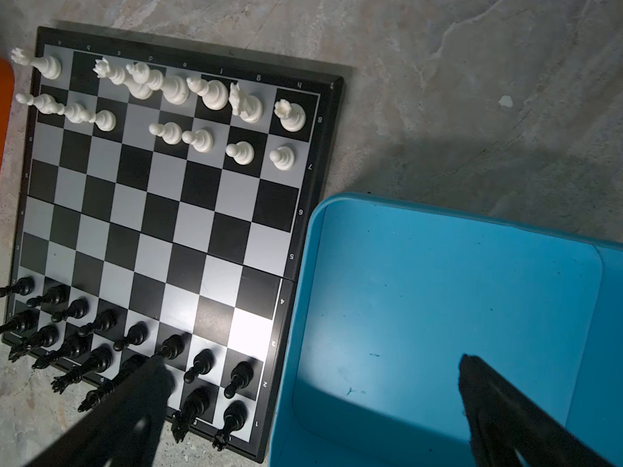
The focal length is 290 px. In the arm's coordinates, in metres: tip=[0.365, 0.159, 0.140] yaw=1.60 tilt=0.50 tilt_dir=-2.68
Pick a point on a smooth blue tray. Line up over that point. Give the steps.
Smooth blue tray: at (447, 274)
Spot straight below the gripper: (347, 273)
Error right in the picture ≈ 0.070 m
Error up in the picture ≈ 0.003 m
Picture right, in the arm's axes = (cos(yaw), sin(yaw)) = (cos(1.60), sin(1.60)) = (-0.029, 1.000)
Picture up, in the arm's axes = (-sin(yaw), cos(yaw)) = (-1.000, -0.029)
Move = error right · picture right + error up · picture up = 0.070 · (-0.029, 1.000) + 0.003 · (-1.000, -0.029) = (-0.005, 0.070) m
Goal = tip + move = (0.365, 0.159) + (-0.005, 0.070) = (0.360, 0.229) m
Length of the move = √((-0.005)² + 0.070²) = 0.070 m
Lined up before the move (within 0.02 m)? 0.070 ≥ 0.02, so no
